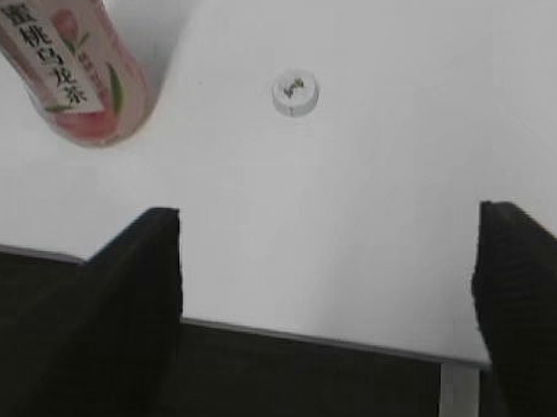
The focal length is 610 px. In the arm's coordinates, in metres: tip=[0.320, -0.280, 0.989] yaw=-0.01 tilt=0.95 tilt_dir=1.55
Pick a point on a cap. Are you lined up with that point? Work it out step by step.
Cap: pixel (295, 92)
Where the gripper would land if it went straight down: (316, 390)
Gap right in the picture ≈ -0.014 m
Gap up in the picture ≈ 0.177 m
Picture right, in the arm's axes = (cos(yaw), sin(yaw)) = (cos(-0.01), sin(-0.01)) = (1.000, -0.010)
Picture up, in the arm's axes = (-sin(yaw), cos(yaw)) = (0.010, 1.000)
Move = gap right · picture right + gap up · picture up = -0.014 · (1.000, -0.010) + 0.177 · (0.010, 1.000) = (-0.012, 0.177) m
Goal = tip + move = (0.320, -0.280) + (-0.012, 0.177) = (0.308, -0.103) m
Distance to move = √((-0.012)² + 0.177²) = 0.177 m
Lined up (within 0.02 m)? 0.177 ≥ 0.02, so no
